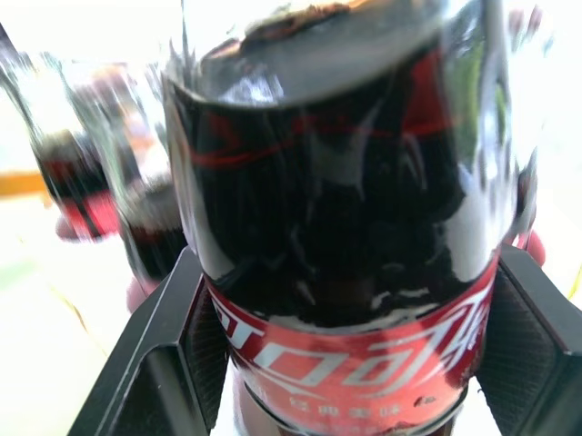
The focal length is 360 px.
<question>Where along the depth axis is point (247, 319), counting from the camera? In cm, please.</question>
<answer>Somewhere near 5.7 centimetres.</answer>
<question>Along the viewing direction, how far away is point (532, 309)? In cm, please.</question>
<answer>Close to 6.1 centimetres.</answer>
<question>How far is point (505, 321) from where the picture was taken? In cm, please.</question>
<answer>I'd estimate 6.6 centimetres.</answer>
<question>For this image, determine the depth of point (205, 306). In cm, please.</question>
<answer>About 6.6 centimetres from the camera.</answer>
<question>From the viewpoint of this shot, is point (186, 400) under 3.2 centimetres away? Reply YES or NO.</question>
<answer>NO</answer>
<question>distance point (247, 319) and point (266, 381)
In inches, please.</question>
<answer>Somewhere around 0.5 inches.</answer>
